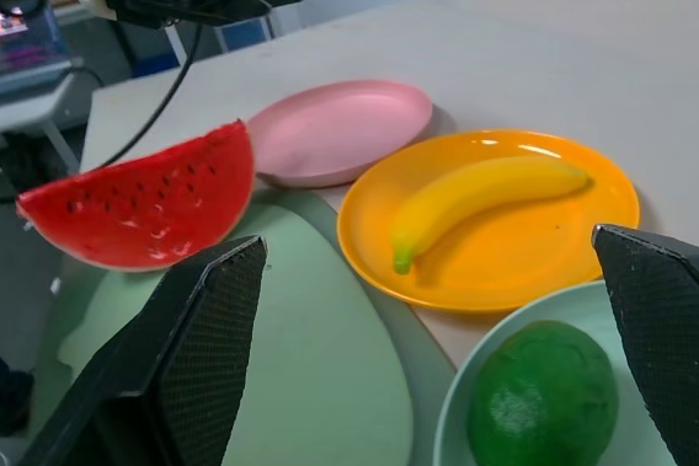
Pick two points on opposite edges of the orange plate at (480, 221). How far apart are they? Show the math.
Real size ≈ 18.8 cm
Endpoints: (339, 221), (638, 221)
Size in the image = 638 - 339 = 299 px
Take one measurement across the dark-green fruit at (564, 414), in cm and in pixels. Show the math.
Real size ≈ 5.2 cm
Endpoints: (473, 395), (614, 425)
Size in the image = √((614 - 473)² + (425 - 395)²) = 144 px
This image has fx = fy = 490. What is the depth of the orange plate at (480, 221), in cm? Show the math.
Distance from the camera = focal length × real size / size in the image = 490 × 18.8 / 299 = 30.8 cm
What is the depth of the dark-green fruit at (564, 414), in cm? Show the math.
Distance from the camera = focal length × real size / size in the image = 490 × 5.2 / 144 = 17.7 cm
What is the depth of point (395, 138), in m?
0.445
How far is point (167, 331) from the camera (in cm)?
6.2
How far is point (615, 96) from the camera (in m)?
0.456
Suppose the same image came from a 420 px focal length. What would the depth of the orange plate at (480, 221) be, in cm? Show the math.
Distance from the camera = focal length × real size / size in the image = 420 × 18.8 / 299 = 26.4 cm
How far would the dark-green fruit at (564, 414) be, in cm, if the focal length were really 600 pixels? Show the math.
Distance from the camera = focal length × real size / size in the image = 600 × 5.2 / 144 = 21.7 cm
